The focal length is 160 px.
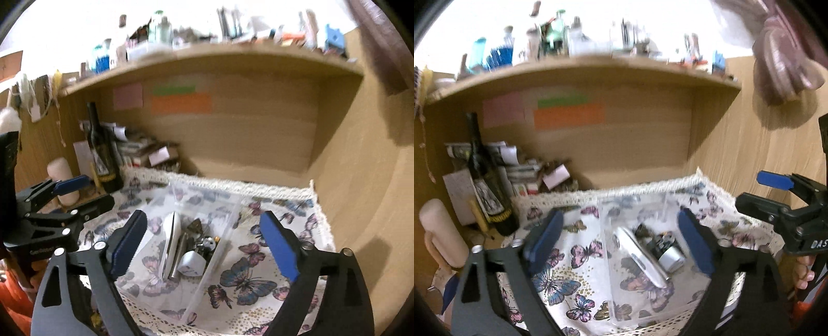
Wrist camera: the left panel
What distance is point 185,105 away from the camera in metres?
0.46

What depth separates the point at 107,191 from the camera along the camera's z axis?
45.0 centimetres

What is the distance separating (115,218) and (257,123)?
0.46m

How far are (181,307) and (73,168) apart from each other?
545 mm

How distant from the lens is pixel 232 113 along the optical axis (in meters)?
0.43

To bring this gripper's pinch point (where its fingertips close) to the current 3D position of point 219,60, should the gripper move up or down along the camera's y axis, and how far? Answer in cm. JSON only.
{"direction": "up", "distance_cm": 23.7}

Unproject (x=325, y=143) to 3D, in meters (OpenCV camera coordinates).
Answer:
(0.306, -0.069, 0.310)

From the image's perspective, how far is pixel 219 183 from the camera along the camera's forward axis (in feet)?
1.47

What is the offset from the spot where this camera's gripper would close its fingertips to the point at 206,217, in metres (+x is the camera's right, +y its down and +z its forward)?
(0.007, 0.070, 0.231)

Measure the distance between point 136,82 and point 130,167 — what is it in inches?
11.40

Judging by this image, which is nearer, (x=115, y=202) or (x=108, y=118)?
(x=115, y=202)

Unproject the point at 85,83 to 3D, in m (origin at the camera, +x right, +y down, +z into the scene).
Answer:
(-0.284, -0.212, 0.264)

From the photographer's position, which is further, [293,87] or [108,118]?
[108,118]

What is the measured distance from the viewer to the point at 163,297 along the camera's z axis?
0.625ft

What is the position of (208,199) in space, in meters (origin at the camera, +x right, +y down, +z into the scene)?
(0.015, 0.073, 0.414)

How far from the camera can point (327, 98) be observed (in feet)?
0.89

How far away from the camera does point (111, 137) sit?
42.7cm

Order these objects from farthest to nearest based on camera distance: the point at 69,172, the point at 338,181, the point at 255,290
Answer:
the point at 69,172, the point at 338,181, the point at 255,290

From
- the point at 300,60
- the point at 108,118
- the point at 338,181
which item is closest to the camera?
the point at 300,60

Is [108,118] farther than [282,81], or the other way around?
[108,118]

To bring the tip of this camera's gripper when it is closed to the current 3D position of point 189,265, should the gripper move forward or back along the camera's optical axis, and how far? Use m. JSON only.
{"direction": "forward", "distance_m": 0.080}

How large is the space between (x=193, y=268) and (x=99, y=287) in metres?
0.20

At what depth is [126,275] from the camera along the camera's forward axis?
219 millimetres

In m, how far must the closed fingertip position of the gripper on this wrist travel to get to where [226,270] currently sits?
0.18

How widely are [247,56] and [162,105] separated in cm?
33.7

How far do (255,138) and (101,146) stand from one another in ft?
1.48

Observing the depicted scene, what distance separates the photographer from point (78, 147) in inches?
16.97
